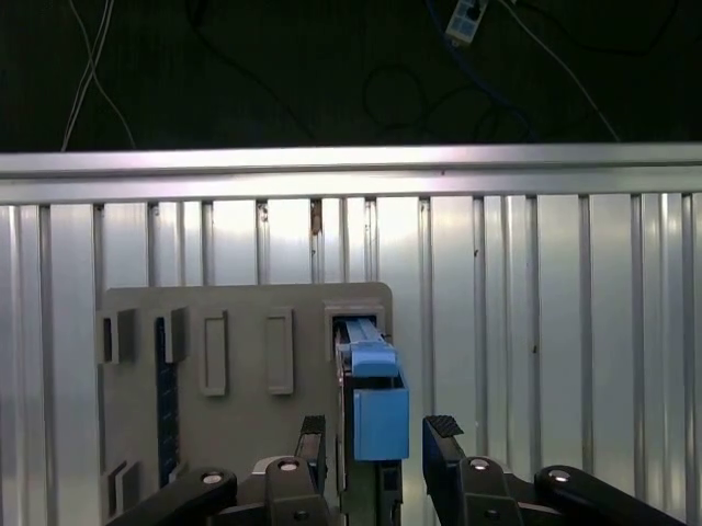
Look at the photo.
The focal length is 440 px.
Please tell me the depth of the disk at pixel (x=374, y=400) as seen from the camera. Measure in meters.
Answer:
It's 0.160 m away.
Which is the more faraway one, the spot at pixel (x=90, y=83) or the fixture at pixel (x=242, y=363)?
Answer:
The spot at pixel (x=90, y=83) is farther.
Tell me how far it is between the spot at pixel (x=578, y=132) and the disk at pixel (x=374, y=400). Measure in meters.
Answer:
About 1.255 m.
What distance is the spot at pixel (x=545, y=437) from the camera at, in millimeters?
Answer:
It's about 322 mm away.
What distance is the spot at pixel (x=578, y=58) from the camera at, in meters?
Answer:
About 1.164 m.
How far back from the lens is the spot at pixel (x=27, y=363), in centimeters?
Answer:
About 31.5 cm.
